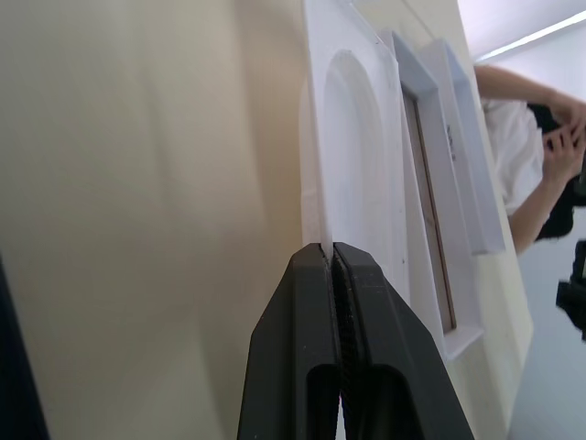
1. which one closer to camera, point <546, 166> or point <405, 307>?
point <405, 307>
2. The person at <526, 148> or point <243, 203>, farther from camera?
the person at <526, 148>
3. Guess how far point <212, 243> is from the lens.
~12.7 cm
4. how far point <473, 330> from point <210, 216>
~26.6 cm
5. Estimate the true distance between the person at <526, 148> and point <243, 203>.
~102.9 cm
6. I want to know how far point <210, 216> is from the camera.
~12.9 cm
